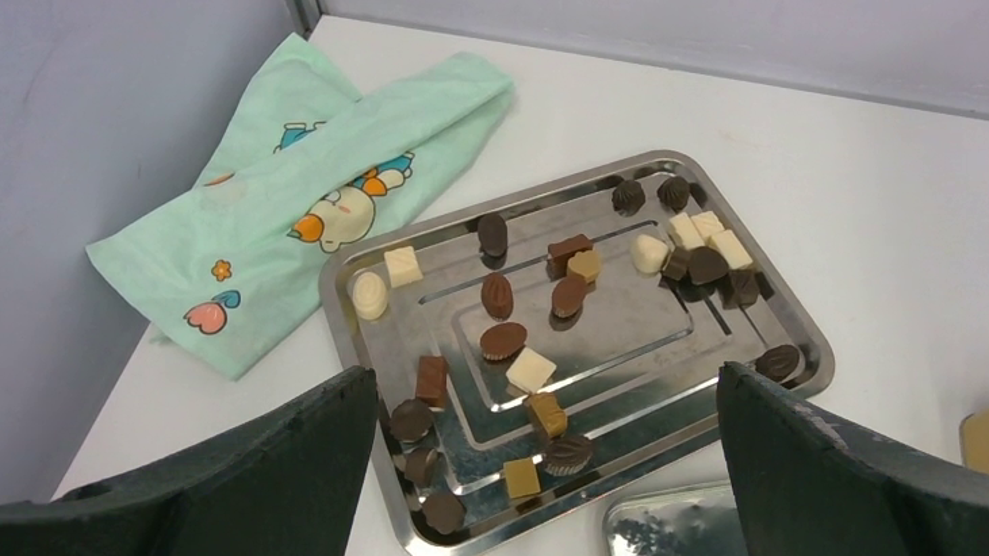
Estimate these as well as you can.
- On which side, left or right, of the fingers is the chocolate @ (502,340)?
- Left
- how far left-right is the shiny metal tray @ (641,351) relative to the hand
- 7.2 centimeters right
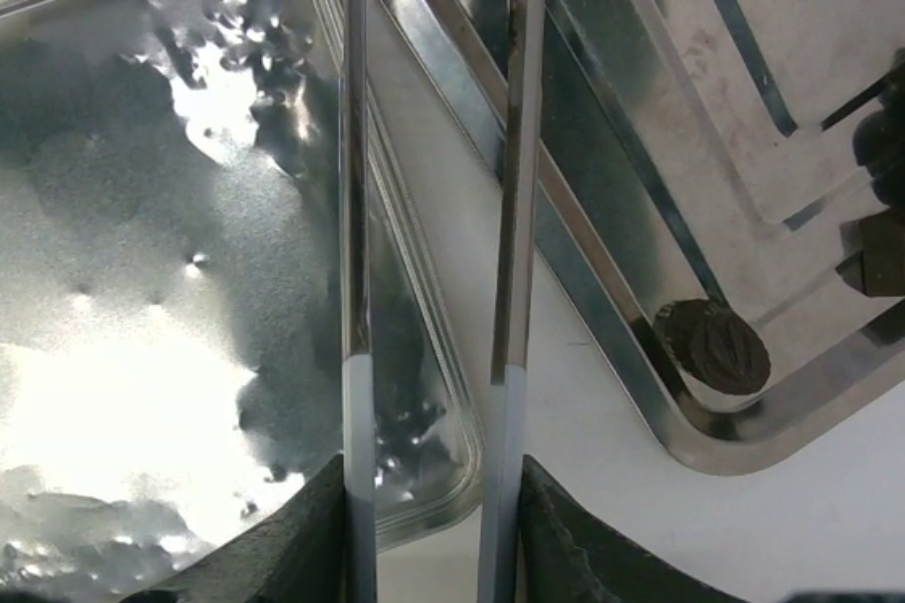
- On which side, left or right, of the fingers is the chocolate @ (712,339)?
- Right
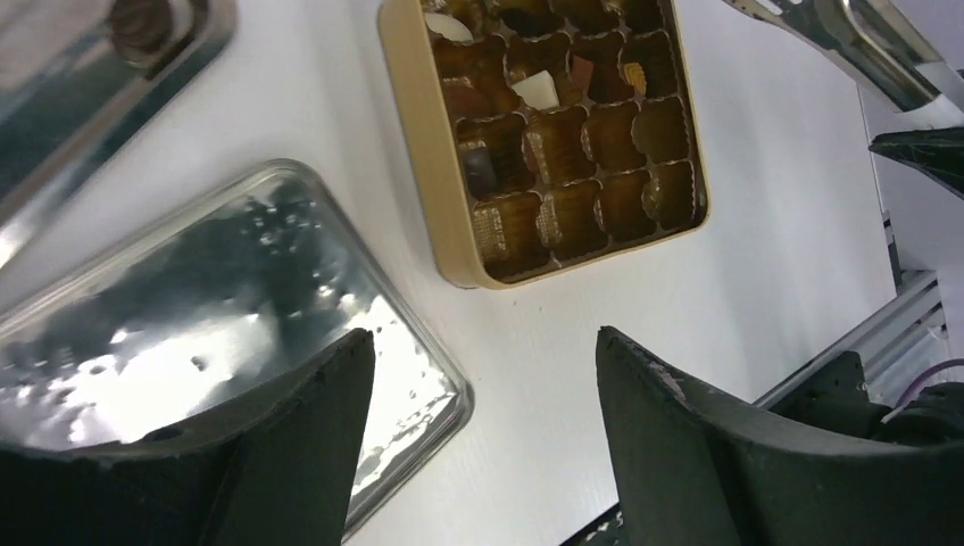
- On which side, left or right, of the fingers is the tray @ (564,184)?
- Right
